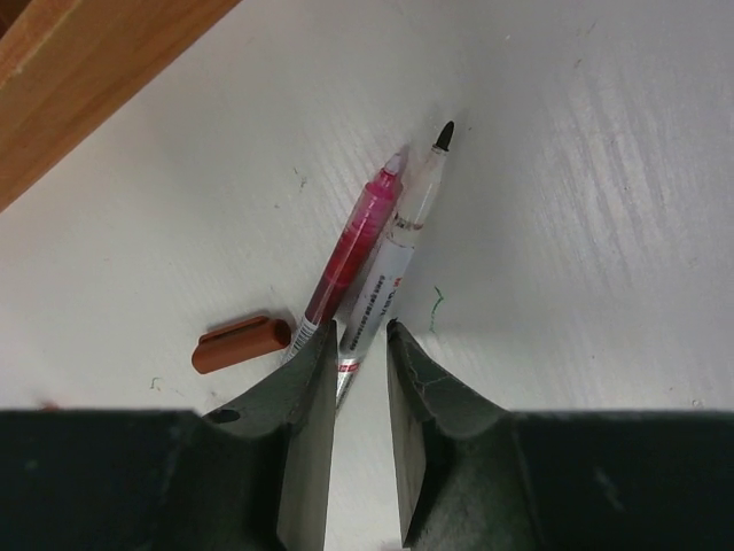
Estimate depth: the brown pen cap near (241, 344). Round it.
About 16 cm
For this image, determine the depth of the pink pen near (353, 247). Round it.
About 14 cm
please estimate depth for the spot at pixel (195, 266)
Round it.
About 17 cm
Camera distance of the white pen near (399, 241)? Round it.
About 14 cm
I'm wondering how far the white pen near (399, 241) is from the spot at pixel (535, 26). Round it.
About 6 cm
